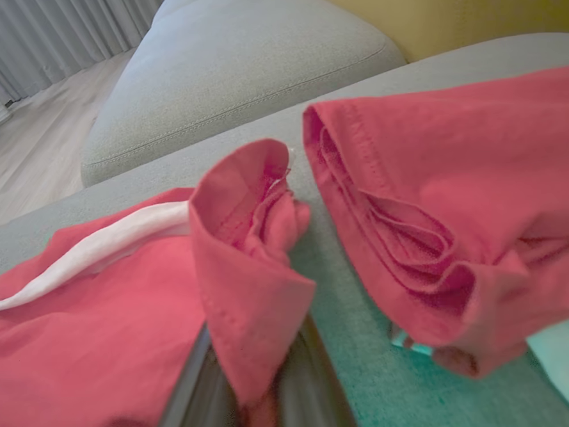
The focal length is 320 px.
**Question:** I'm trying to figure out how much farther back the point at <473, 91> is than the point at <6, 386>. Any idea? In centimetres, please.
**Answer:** about 6.0 cm

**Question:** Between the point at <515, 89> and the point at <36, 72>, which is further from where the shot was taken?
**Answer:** the point at <36, 72>

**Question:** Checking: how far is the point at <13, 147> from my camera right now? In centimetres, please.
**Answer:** about 188.2 cm

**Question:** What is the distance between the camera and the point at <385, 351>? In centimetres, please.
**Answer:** about 12.8 cm

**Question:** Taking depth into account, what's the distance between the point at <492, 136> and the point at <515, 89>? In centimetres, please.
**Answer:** about 5.2 cm

